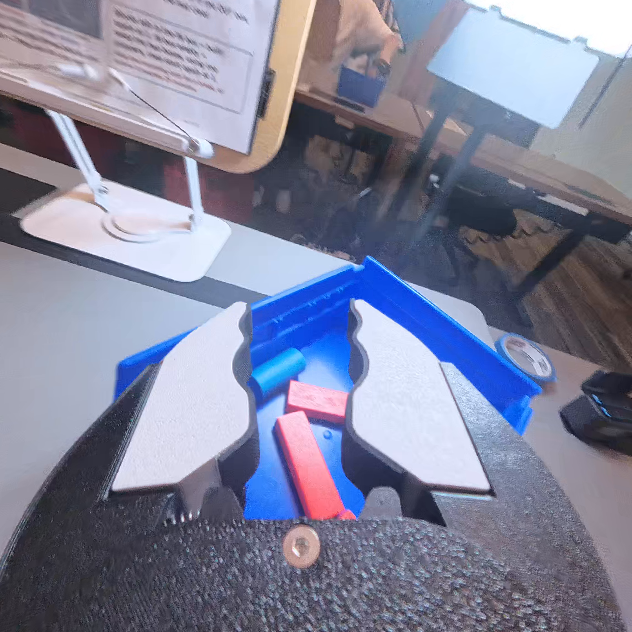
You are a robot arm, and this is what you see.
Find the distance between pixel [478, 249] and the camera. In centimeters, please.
261.9

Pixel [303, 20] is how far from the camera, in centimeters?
27.9

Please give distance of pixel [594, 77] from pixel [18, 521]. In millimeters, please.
5034

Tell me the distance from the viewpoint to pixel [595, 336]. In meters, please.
2.203

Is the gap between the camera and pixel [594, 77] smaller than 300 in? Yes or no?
yes

